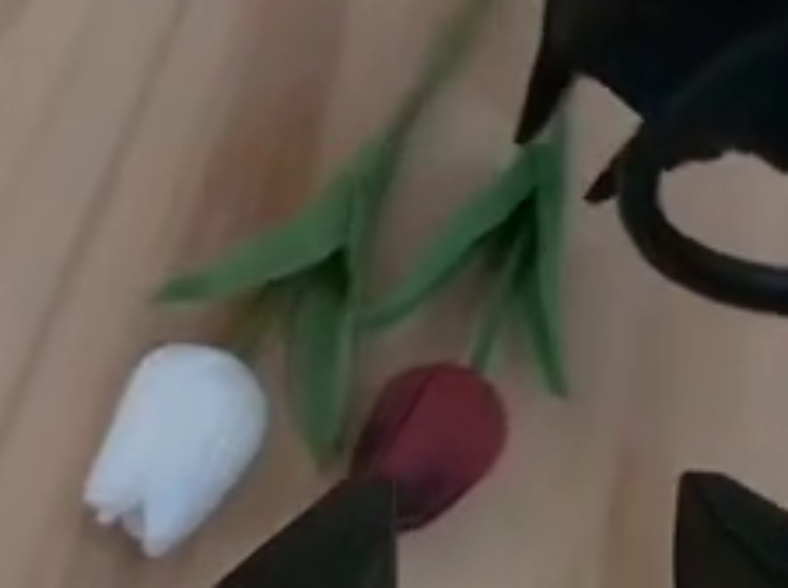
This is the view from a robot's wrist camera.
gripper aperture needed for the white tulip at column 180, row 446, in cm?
Maybe 3 cm.
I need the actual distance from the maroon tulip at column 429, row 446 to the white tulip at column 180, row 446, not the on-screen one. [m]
0.06 m or so.
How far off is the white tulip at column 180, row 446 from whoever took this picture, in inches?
Estimated at 10 in.
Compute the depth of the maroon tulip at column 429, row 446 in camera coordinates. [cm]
Maybe 27 cm.
